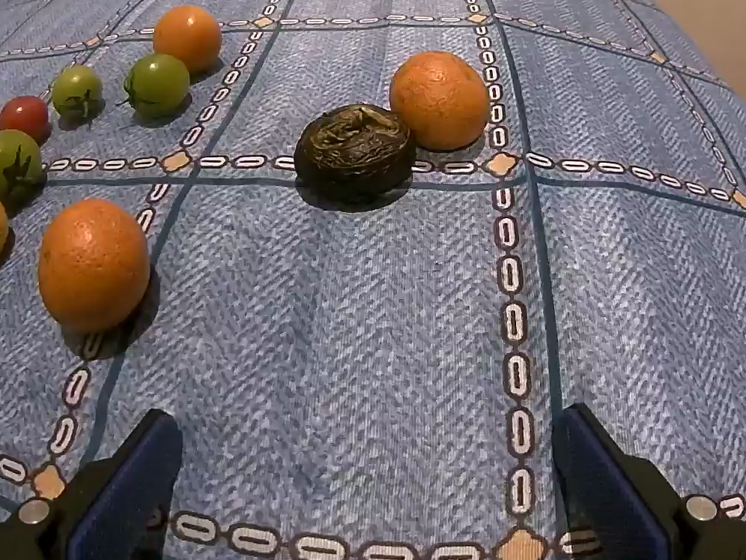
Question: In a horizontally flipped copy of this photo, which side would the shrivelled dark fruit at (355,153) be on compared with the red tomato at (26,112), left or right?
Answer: left

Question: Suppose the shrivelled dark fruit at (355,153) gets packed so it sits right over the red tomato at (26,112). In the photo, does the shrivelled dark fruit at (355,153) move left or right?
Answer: left

